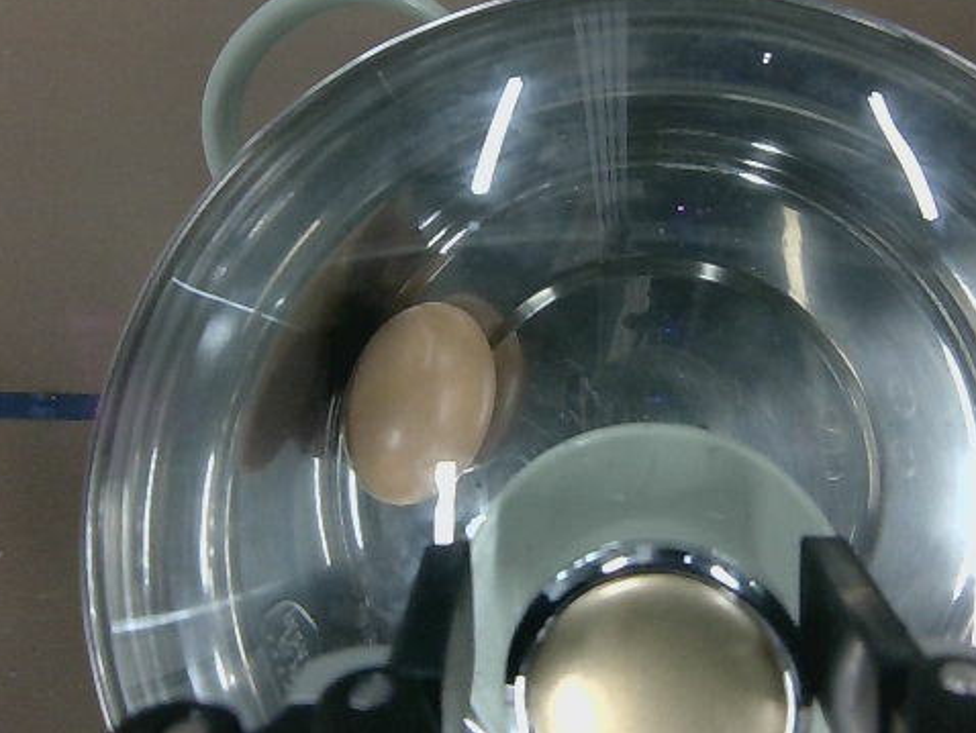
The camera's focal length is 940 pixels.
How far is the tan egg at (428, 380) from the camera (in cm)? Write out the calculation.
Real size: about 5.8 cm
Edge pixels: (384, 501), (455, 307)
Size in pixels = sqrt((455 - 384)^2 + (501 - 307)^2) = 207 px
Depth = focal length * real size / size in pixels = 940 * 5.8 / 207 = 26.3 cm
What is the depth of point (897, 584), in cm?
27.3
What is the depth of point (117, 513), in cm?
20.6
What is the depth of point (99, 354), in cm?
35.3
